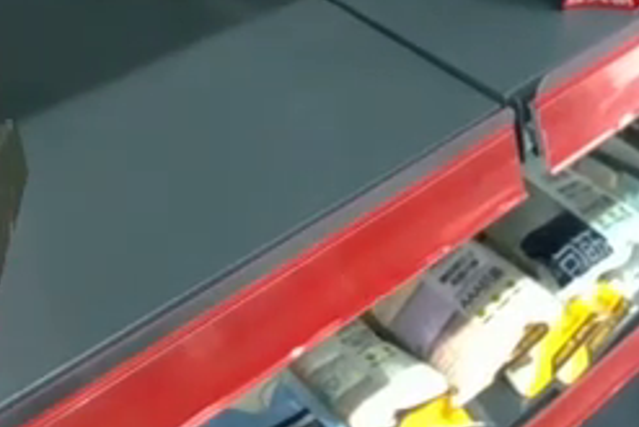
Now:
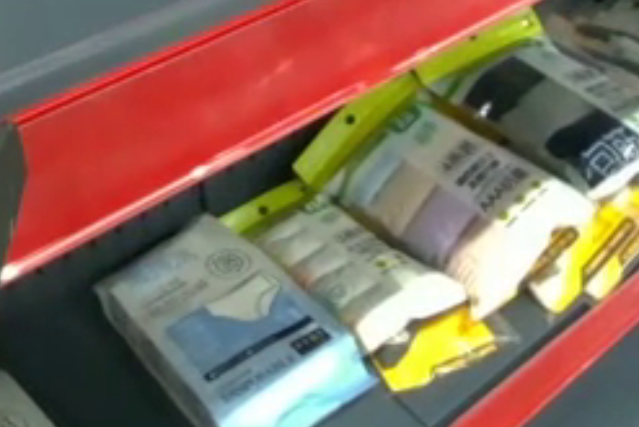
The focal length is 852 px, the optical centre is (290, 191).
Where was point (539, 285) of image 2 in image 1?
[514, 373]
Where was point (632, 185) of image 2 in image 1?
[599, 281]
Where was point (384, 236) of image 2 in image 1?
[375, 327]
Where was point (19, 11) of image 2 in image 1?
[86, 288]
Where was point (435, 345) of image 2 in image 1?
out of view
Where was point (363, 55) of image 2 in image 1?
[350, 295]
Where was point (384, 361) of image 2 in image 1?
out of view
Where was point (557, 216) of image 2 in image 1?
[529, 313]
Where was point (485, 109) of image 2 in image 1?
hidden
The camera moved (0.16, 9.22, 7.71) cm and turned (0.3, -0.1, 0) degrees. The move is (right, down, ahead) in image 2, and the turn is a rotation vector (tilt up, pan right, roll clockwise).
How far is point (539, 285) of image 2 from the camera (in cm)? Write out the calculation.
Same point in image 1: (514, 373)
Lens distortion: small
Corrected for the turn = (514, 373) rotated by (-0.3, 0.1, 0) degrees = (516, 378)
Disparity in y = 378 - 285 = 93 px
Pixels from centre = 378 - 191 = 187 px
Depth = (focal length * move down - pixels from centre * move ahead) / disparity = (852 * 9.22 - 187 * 7.71) / 93 = (7855.44 - 1441.77) / 93 = 6413.67 / 93 = 69.0 cm
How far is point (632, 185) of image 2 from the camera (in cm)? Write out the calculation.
Same point in image 1: (599, 281)
Lens distortion: small
Corrected for the turn = (599, 281) rotated by (-0.3, 0.1, 0) degrees = (601, 286)
Disparity in y = 286 - 185 = 101 px
Pixels from centre = 286 - 191 = 95 px
Depth = (focal length * move down - pixels from centre * move ahead) / disparity = (852 * 9.22 - 95 * 7.71) / 101 = (7855.44 - 732.45) / 101 = 7122.99 / 101 = 70.5 cm
